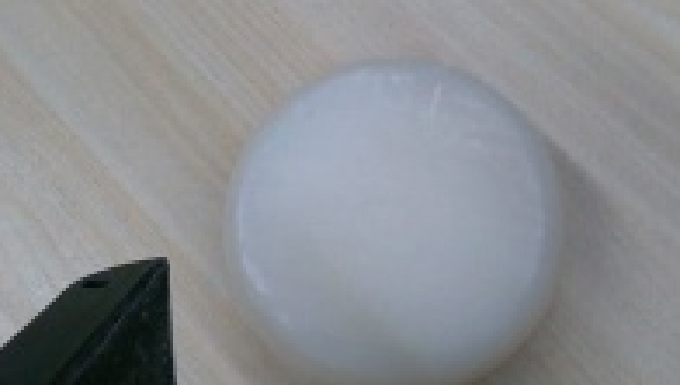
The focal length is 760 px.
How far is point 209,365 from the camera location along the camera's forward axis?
17.0 centimetres

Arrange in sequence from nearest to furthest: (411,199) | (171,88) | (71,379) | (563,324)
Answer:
(71,379) < (411,199) < (563,324) < (171,88)

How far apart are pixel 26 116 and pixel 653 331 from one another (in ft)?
0.51

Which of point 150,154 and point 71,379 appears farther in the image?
point 150,154

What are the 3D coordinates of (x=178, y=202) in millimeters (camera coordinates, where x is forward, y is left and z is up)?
(180, 38, -3)

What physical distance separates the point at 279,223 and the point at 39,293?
7.2cm

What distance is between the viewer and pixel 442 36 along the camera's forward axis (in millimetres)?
184

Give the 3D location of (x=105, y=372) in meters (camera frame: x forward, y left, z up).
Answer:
(0.076, 0.024, -0.018)

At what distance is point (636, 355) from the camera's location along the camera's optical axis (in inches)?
6.35

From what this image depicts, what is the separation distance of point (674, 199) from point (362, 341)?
8.4 centimetres

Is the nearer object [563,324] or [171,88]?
[563,324]

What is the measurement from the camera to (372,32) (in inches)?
7.34

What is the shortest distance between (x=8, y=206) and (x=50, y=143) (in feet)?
0.06

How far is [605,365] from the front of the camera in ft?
0.53

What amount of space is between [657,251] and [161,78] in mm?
124

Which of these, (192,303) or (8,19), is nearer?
(192,303)

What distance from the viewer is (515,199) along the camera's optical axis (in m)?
0.14

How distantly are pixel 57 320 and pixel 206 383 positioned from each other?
9.4cm

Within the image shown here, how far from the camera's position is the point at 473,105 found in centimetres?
14.4

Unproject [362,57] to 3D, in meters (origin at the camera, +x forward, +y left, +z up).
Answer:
(0.185, -0.006, 0.032)

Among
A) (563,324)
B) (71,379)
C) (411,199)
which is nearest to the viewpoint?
(71,379)

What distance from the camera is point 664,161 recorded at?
17.2cm

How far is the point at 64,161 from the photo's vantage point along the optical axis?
18.6 cm
